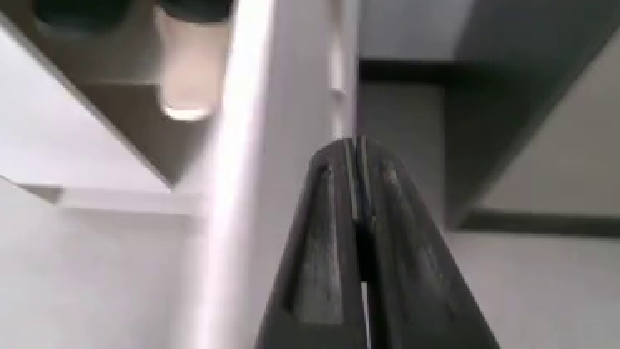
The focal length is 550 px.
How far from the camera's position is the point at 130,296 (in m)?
1.083

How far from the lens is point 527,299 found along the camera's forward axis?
96.2cm

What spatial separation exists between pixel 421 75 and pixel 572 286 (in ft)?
1.569

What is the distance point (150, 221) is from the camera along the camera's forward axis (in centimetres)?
111.4

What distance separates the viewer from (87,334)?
1066 mm

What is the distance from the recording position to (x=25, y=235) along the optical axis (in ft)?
3.831

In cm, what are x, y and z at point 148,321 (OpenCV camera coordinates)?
(-31.8, 28.9, 106.1)

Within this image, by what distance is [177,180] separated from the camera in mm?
937

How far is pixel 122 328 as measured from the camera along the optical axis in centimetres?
106.3

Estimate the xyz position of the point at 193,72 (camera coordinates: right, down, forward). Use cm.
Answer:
(-14.2, -12.5, 66.5)

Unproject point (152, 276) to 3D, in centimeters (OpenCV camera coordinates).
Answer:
(-31.7, 20.5, 108.2)

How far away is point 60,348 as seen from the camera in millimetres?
1063

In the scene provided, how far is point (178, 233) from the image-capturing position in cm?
110.4
